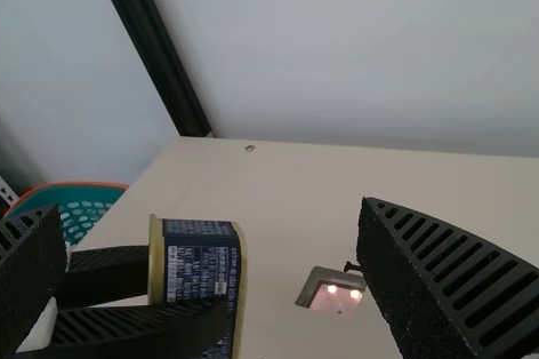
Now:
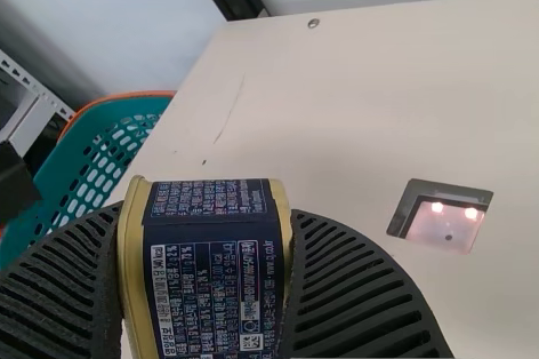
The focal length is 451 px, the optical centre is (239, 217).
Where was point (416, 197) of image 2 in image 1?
[317, 280]
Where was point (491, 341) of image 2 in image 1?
out of view
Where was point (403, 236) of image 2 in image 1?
[307, 306]
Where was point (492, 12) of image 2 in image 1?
[375, 159]
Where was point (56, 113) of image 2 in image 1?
out of view
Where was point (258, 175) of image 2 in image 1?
hidden
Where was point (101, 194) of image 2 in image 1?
hidden
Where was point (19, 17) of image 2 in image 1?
out of view
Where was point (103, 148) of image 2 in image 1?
hidden
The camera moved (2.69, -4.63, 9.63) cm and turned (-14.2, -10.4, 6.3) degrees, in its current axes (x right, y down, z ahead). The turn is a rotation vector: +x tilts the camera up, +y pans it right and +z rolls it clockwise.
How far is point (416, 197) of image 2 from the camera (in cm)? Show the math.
Same point in image 1: (317, 280)
Lens distortion: small
Without the rotation = (317, 280) rotated by (14.2, 10.4, -6.3) degrees = (406, 154)
Parallax in y = 154 - 197 = -43 px
Pixels from centre = 154 - 217 = -63 px
Depth = (focal length × move down - pixels from centre × move ahead) / parallax = (451 × (-4.63) - (-63) × 9.63) / (-43) = (-2088.13 - (-606.69)) / (-43) = -1481.44 / (-43) = 34.5 cm
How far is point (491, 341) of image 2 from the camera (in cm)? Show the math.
Same point in image 1: out of view, so can't triangulate
Depth ≈ 27.2 cm
